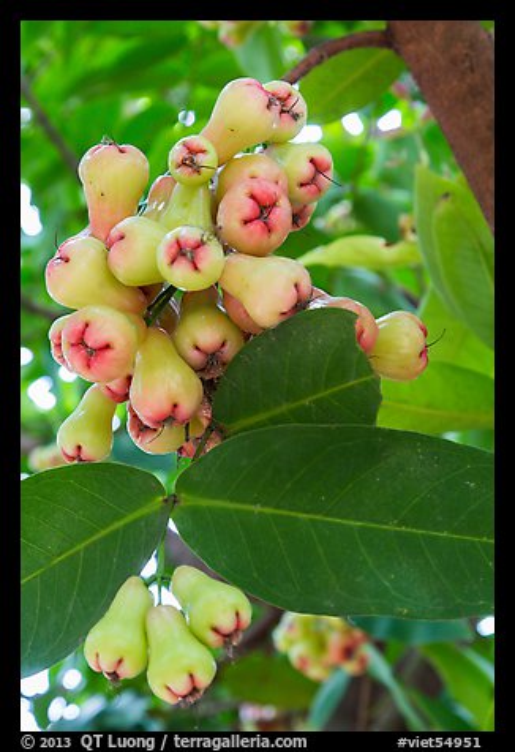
- Work out how long the small unripe fruit seen at 120,634 is. In millimeters, please. Roughly is fine. Digits only.
= 47
- Is the green leaf seen at 345,520 small enough across to fit a 55 mm opening? Yes or no?
= no
- Find the real distance, not the image one, between the small unripe fruit seen at 120,634 and the green leaf seen at 345,520. In millimeters, please. Roughly is fine. Digits only.
= 111
- how wide would u say the fruit cluster seen at 195,274 is
In millimeters, please. Roughly is fine. Digits only.
= 174
- How far is the pink fruit seen at 163,383 from me, looking through this camera? In millimeters, please. Roughly is fine. Digits only.
= 684
- the pink fruit seen at 163,383, width
In millimeters, please. Roughly is fine. Digits only.
= 31
